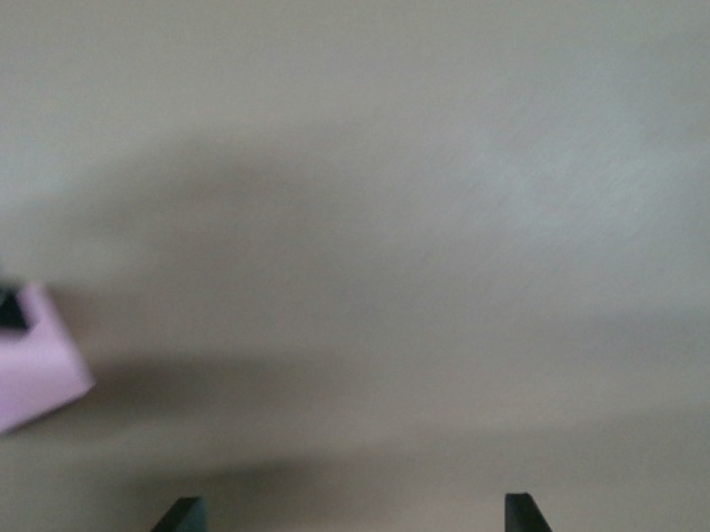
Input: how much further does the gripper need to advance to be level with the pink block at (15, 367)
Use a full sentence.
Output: The fingertips would draw level with the pink block at (15, 367) after a forward move of 11.4 centimetres.
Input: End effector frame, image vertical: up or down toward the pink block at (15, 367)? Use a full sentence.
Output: Going by the hand-eye camera, the hand must shift toward the pink block at (15, 367) up.
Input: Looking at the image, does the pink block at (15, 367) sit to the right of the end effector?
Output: nope
